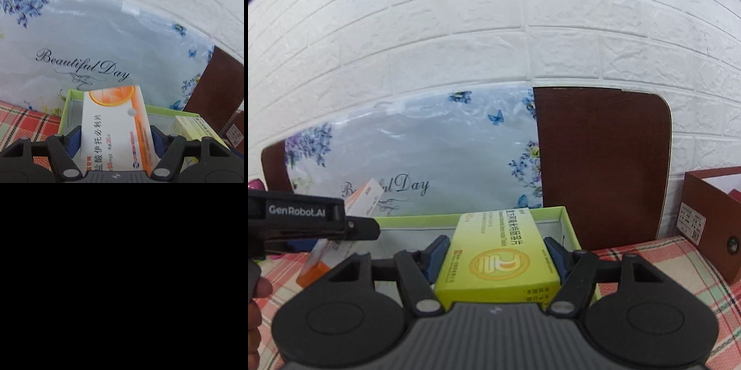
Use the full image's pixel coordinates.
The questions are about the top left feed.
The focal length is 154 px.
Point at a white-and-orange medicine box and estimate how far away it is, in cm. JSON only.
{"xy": [116, 127], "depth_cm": 13.2}
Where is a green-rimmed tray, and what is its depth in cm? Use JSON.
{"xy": [68, 108], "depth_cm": 23.5}
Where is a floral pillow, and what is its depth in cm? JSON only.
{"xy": [87, 44], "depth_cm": 24.3}
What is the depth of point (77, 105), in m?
0.269
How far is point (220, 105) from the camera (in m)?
0.342
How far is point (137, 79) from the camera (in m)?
0.285
